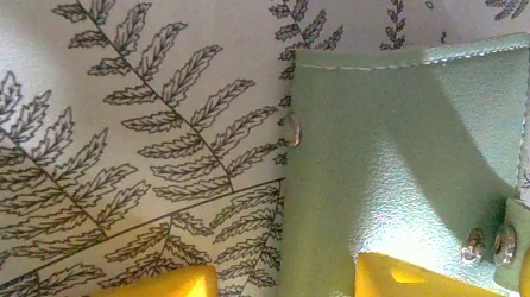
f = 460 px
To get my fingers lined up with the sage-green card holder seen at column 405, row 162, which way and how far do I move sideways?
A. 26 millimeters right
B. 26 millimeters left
A
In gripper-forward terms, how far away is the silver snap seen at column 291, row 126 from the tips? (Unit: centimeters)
1.1 centimeters
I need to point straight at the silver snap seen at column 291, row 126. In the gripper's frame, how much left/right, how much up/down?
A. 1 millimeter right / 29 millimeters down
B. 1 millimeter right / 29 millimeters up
B
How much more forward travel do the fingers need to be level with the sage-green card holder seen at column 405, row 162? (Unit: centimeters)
1.4 centimeters
